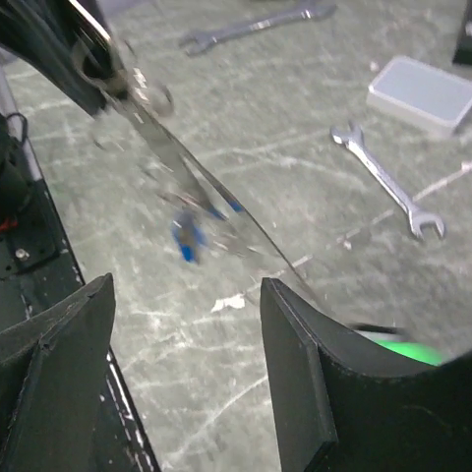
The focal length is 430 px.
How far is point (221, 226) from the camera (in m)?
0.461
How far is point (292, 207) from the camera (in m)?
0.460
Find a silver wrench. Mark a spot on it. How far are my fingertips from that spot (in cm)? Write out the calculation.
Where the fingertips would meet: at (188, 287), depth ≈ 14.9 cm
Silver wrench: at (349, 140), depth ≈ 48.8 cm
Forward = object depth − fingertip depth = 48.8 − 14.9 = 33.9 cm
Right of the fingertips ≈ 17.1 cm
Down from the fingertips ≈ -12.6 cm
Total distance = √(forward² + right² + down²) = √(33.9² + 17.1² + (-12.6)²) = 40.0 cm
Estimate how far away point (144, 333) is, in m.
0.417
